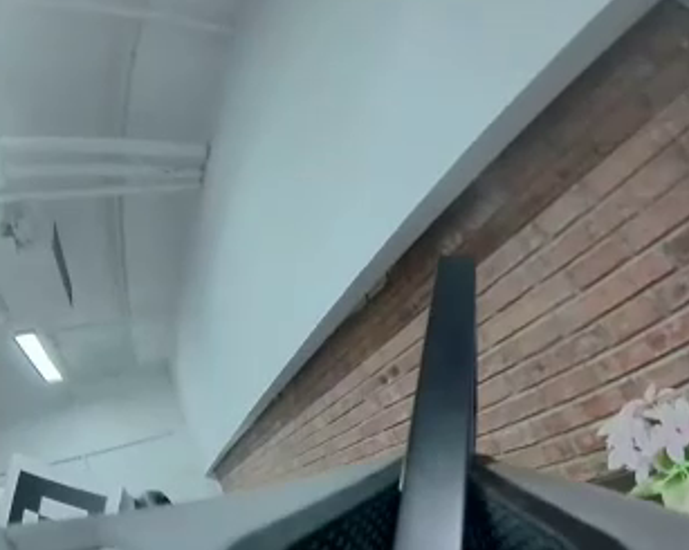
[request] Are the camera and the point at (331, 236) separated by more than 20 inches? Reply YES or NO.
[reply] YES
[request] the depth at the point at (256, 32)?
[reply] 1.402 metres
